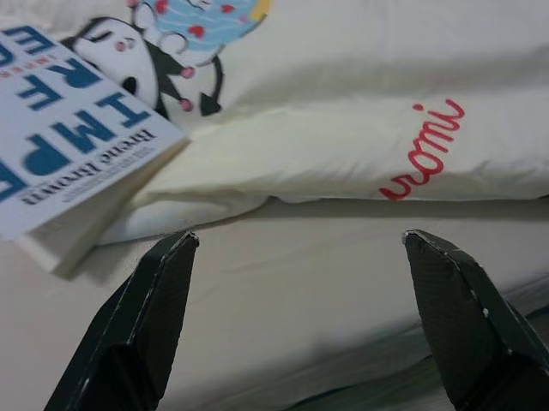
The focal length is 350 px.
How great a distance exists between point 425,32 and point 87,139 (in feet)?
0.819

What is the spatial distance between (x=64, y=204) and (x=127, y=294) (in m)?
0.179

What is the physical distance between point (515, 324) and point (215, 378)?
203mm

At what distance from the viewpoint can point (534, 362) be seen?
2.39 inches

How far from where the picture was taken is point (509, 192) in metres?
0.221

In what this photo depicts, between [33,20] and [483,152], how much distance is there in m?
0.391

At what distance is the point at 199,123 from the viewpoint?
0.905ft

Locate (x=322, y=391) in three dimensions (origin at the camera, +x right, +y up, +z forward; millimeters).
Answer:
(38, -159, 298)

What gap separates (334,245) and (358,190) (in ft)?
0.152

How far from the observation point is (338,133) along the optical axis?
0.778 ft

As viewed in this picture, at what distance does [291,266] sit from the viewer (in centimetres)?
24.8

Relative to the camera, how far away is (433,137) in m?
0.224

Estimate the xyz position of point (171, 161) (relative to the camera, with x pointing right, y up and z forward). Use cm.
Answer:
(-8.0, 3.4, 26.3)

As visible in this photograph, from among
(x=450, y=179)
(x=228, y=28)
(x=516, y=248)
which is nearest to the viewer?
(x=450, y=179)

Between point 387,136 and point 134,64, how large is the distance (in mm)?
211

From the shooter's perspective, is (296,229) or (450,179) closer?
(450,179)

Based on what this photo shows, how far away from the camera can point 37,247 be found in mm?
239

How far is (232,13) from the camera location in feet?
0.918

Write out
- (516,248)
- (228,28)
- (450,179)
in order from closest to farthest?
(450,179) → (516,248) → (228,28)

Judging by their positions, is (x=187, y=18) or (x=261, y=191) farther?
(x=187, y=18)

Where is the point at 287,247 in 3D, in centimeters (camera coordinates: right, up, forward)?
(0.8, -3.0, 25.3)

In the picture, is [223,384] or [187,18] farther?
[187,18]

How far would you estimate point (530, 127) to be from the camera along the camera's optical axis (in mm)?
216
